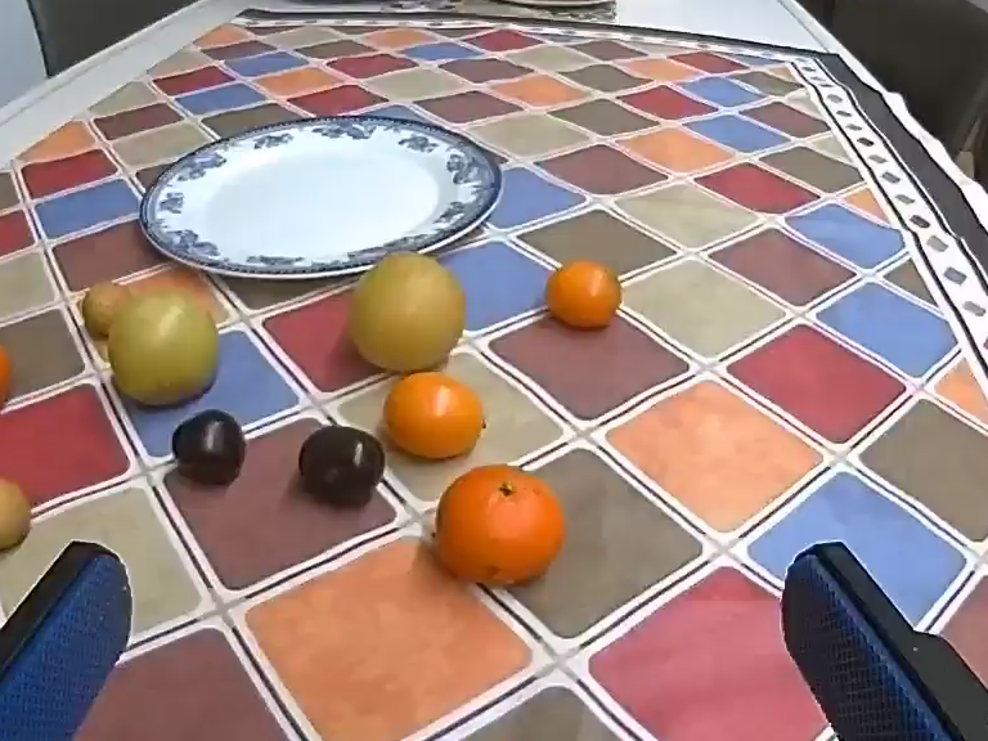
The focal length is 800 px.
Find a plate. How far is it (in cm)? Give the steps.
Position in the image: (291, 201)
Endpoints: (141, 215), (499, 181)
Size in pixels = √((499 - 141)² + (215 - 181)²) = 360 px
Real size ≈ 21.5 cm
Depth = focal length × real size / size in pixels = 800 × 21.5 / 360 = 47.8 cm
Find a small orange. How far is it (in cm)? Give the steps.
Position in the image: (498, 515)
Endpoints: (436, 525), (564, 525)
Size in pixels = 564 - 436 = 128 px
Real size ≈ 4.0 cm
Depth = focal length × real size / size in pixels = 800 × 4.0 / 128 = 25.0 cm
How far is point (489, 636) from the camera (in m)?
0.23
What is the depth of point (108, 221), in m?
0.47
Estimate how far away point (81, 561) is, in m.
0.10
